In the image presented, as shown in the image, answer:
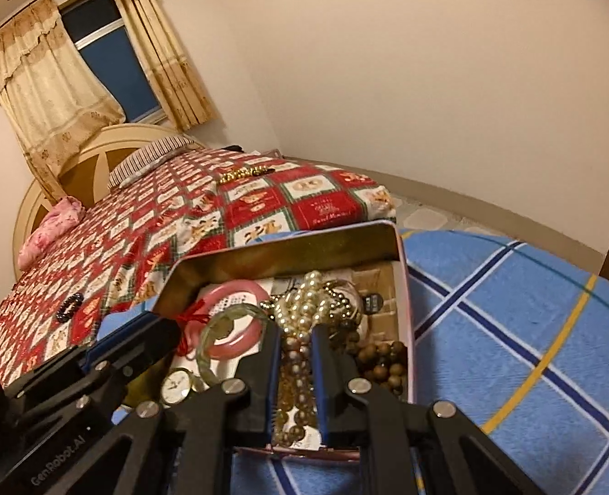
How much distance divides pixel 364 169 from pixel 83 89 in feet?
6.961

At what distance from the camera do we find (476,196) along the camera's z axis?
1.062m

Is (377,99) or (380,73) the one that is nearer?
(380,73)

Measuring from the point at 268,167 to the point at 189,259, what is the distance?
1.509 feet

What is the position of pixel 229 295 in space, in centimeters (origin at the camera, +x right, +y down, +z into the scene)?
(-6.8, 4.4, 24.6)

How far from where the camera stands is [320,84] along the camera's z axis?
1.463 metres

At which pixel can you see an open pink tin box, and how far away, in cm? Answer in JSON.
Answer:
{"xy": [361, 234], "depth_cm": 20.0}

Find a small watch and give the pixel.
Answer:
(176, 387)

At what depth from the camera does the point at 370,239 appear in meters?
0.202

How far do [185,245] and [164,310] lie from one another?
0.186 meters

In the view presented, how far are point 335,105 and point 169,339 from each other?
5.359 ft

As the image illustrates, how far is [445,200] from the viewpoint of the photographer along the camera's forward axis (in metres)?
1.230

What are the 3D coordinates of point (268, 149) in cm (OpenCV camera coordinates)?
(-31.1, -86.9, 235.2)

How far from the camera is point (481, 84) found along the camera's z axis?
0.731m

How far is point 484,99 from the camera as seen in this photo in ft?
2.491

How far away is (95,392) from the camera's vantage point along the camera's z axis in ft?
0.256

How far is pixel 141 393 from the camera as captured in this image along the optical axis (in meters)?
0.168

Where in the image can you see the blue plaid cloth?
(529, 339)

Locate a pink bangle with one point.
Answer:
(237, 343)

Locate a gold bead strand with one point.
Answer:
(242, 174)

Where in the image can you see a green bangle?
[233,316]

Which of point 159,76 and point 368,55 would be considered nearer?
point 368,55
